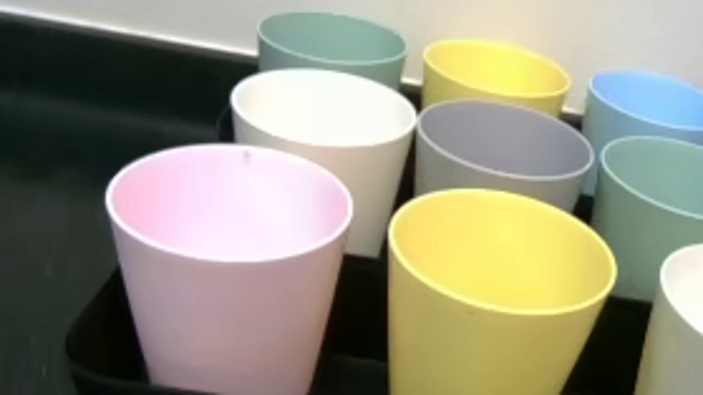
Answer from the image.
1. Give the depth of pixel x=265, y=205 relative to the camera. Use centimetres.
approximately 31.0 cm
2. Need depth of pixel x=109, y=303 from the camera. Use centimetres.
approximately 29.8 cm
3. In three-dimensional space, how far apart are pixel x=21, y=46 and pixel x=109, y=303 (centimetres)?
approximately 26.8 cm
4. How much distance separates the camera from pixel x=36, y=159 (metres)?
approximately 0.472 m
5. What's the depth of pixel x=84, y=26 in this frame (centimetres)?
approximately 51.3 cm
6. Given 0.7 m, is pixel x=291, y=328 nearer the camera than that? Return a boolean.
true
